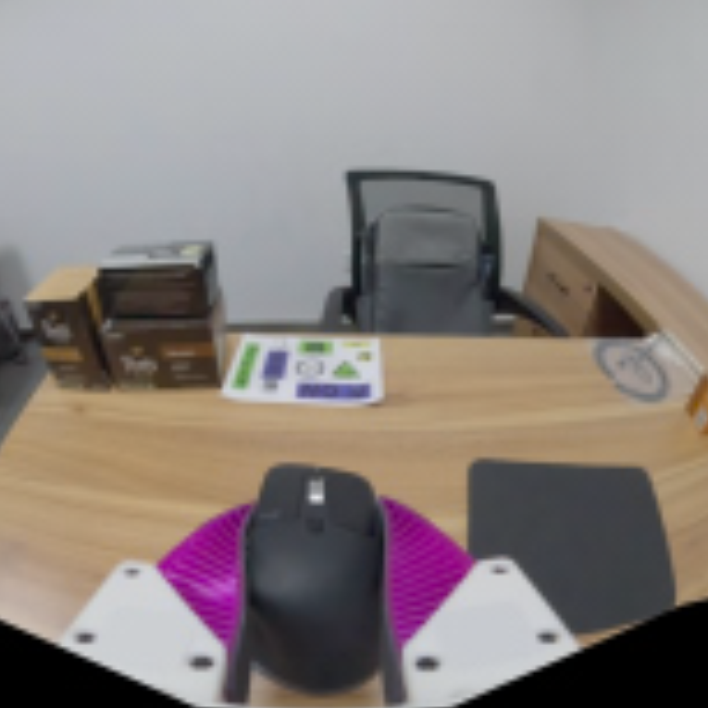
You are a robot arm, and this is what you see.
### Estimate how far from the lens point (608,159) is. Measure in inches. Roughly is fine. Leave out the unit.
55

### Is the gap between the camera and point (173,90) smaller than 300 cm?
yes

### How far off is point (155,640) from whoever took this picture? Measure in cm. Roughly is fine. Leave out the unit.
6

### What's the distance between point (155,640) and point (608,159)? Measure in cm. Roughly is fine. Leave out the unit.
204

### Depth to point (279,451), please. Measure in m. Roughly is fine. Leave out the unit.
0.42

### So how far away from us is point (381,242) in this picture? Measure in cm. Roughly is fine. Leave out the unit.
91

